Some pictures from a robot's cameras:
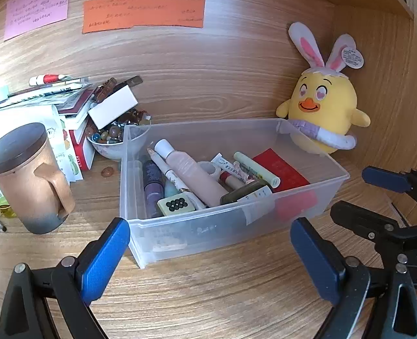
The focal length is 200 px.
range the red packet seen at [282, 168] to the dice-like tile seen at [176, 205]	6.3 inches
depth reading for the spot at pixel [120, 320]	5.1 inches
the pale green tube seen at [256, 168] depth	10.7 inches
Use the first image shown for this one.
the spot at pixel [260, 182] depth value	8.5 inches
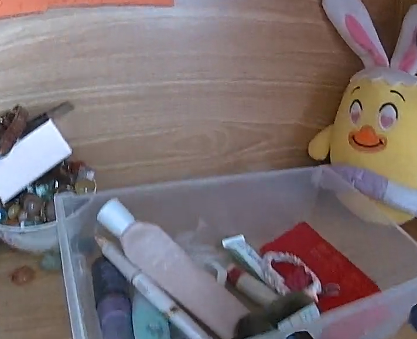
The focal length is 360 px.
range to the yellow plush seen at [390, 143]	13.6 inches
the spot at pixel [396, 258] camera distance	10.4 inches
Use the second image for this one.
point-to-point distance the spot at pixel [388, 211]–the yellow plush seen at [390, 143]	2.7 inches
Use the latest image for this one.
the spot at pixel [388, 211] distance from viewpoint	13.7 inches
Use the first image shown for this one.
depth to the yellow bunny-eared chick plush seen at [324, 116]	11.9 inches
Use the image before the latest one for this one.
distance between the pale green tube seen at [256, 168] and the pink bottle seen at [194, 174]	3.5 inches
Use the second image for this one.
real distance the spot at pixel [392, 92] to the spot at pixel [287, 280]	9.2 inches
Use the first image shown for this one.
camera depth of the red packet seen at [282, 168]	10.8 inches
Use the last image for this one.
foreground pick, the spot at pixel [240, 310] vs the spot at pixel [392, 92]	the spot at pixel [240, 310]
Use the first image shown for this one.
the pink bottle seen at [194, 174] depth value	9.5 inches
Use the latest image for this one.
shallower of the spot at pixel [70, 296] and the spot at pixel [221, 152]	the spot at pixel [70, 296]
